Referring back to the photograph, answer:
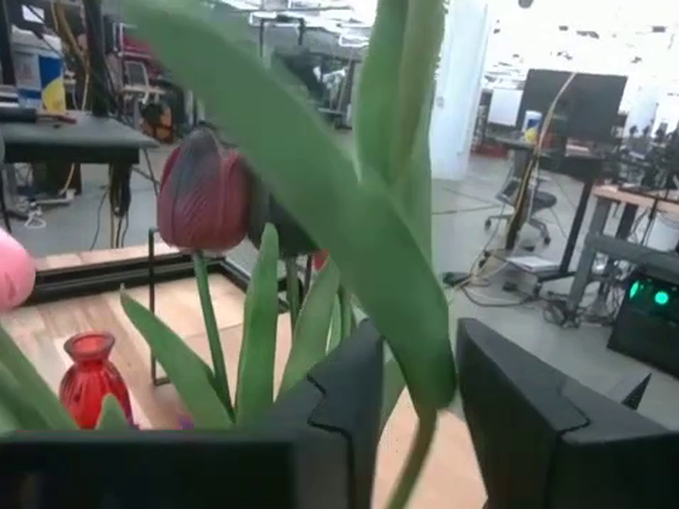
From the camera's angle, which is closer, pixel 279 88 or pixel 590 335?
pixel 279 88

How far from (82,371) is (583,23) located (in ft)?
15.107

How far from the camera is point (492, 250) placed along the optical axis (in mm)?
3539

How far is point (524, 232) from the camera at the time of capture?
3851 mm

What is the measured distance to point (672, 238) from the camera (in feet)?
8.673

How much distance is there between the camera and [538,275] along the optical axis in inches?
122.64

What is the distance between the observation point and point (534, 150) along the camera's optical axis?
297.6 cm

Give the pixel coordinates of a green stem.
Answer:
[416, 439]

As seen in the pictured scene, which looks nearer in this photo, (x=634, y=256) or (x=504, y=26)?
(x=634, y=256)

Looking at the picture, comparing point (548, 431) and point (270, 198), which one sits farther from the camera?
point (270, 198)

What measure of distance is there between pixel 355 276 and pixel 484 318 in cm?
278.3

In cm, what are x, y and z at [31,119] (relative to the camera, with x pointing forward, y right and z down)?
(120.2, -76.4, -33.7)

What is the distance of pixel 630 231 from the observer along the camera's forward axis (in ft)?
9.392

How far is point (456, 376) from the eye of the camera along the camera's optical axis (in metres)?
0.102

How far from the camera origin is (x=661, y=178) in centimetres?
263.7

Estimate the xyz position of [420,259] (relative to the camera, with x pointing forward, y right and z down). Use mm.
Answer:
(88, 16, 1)

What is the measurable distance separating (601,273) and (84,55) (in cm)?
289.8

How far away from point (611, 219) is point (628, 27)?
1.836 m
